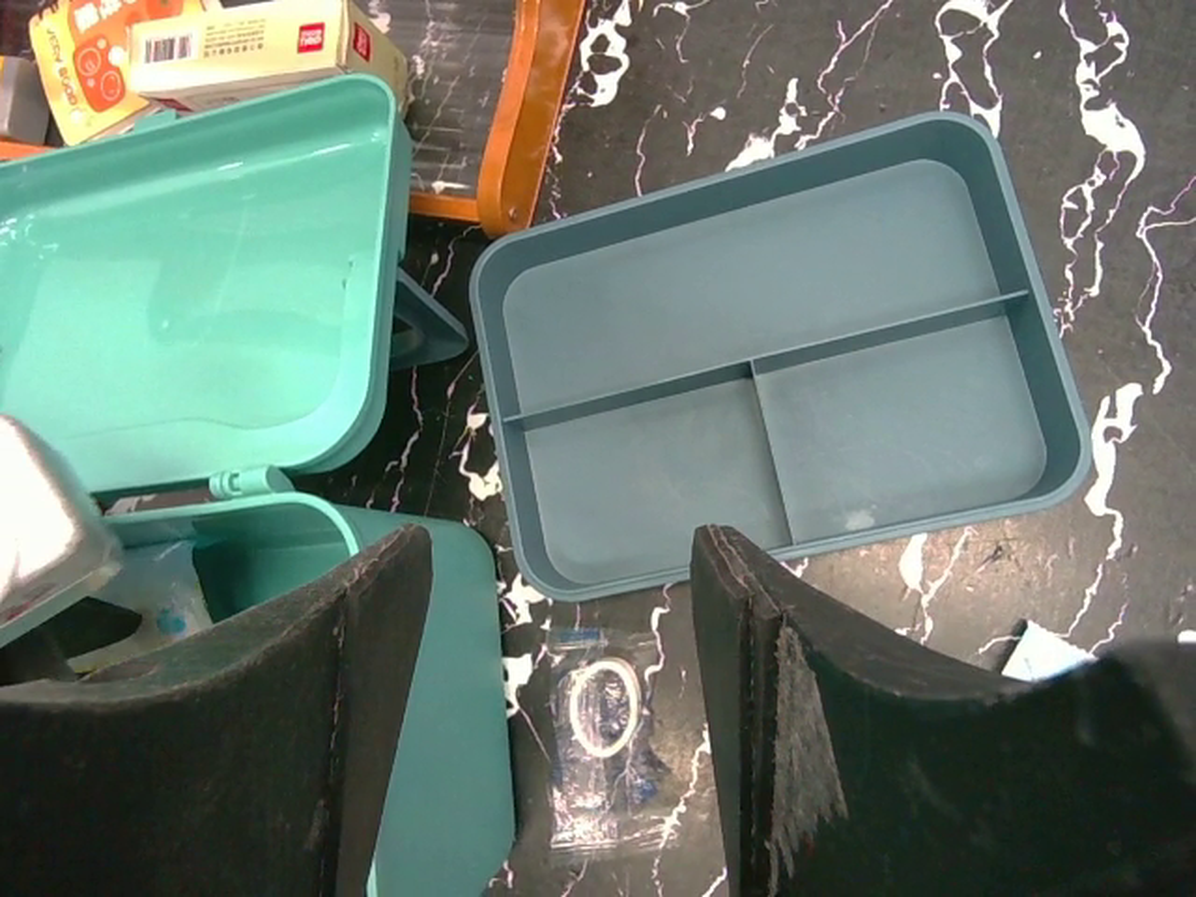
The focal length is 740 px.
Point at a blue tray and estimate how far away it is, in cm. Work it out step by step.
Pixel: (798, 350)
Edge pixels: (493, 410), (1046, 299)
Size in pixels = sqrt((1046 - 493)**2 + (410 - 299)**2) = 564 px
True size ~ 21.7 cm
Distance from the camera = focal length * true size / size in pixels = 740 * 21.7 / 564 = 28.5 cm
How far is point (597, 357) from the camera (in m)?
0.325
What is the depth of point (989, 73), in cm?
30.5
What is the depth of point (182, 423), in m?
0.250
